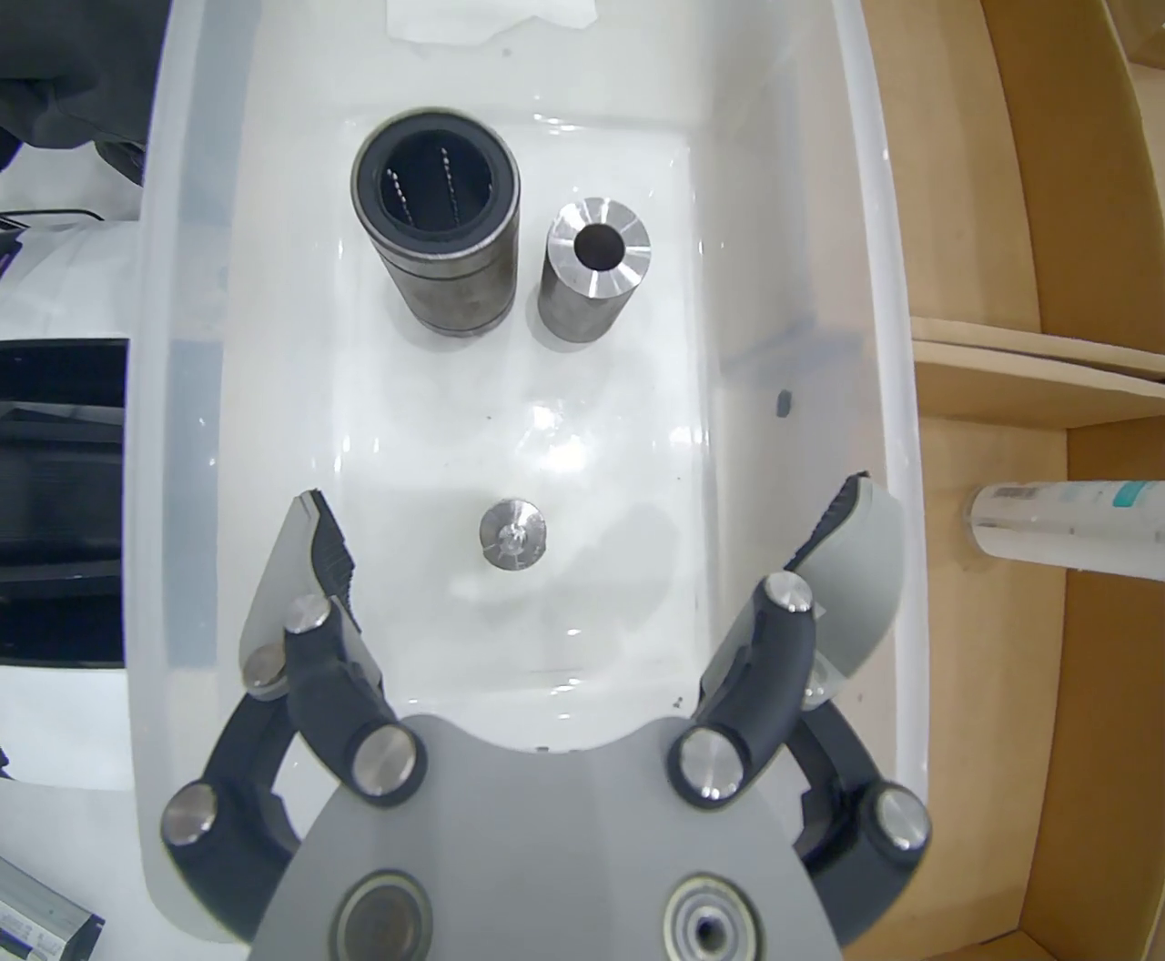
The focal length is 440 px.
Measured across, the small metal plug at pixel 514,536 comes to 2 cm.
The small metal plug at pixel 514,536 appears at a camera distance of 15 cm.
